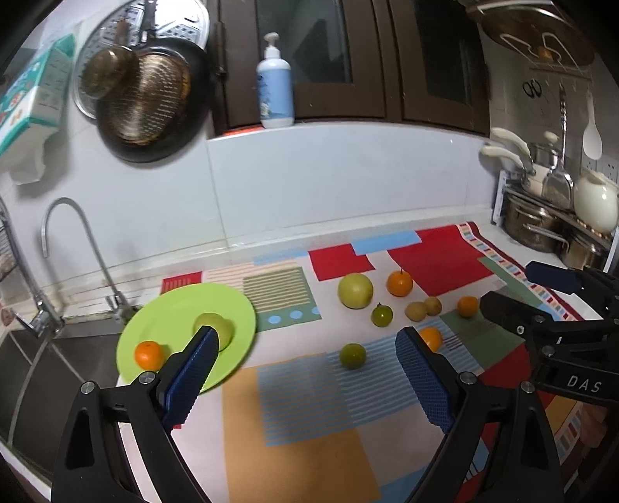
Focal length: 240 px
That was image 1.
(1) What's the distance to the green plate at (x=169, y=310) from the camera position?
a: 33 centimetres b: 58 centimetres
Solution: a
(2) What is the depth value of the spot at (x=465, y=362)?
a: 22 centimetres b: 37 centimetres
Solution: a
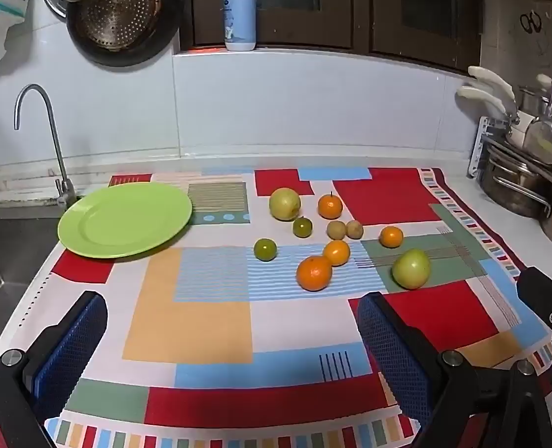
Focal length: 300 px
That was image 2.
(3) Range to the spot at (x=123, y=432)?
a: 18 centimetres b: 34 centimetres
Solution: a
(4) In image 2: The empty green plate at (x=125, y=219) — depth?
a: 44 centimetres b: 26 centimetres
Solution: a
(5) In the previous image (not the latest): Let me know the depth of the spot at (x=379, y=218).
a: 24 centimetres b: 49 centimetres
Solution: b
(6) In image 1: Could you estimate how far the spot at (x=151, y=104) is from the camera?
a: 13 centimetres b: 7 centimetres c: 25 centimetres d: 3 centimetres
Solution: c
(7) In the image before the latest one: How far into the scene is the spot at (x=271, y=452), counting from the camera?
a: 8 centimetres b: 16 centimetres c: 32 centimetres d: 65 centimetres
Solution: b
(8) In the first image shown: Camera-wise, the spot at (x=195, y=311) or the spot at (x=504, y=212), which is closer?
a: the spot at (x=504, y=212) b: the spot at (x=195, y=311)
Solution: b
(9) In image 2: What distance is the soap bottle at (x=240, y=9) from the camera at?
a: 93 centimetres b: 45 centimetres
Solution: b
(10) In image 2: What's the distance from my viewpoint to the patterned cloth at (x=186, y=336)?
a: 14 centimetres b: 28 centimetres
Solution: b
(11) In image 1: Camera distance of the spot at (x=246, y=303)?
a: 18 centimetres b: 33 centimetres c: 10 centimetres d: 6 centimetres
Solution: b
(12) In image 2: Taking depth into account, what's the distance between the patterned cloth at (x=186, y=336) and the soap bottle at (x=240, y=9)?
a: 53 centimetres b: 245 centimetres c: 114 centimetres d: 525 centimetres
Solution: a
